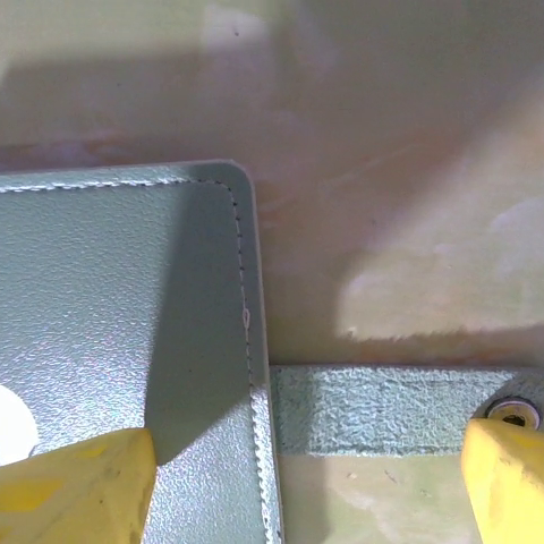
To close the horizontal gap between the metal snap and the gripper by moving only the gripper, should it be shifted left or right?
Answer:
Right
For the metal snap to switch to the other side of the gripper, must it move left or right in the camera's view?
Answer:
Left
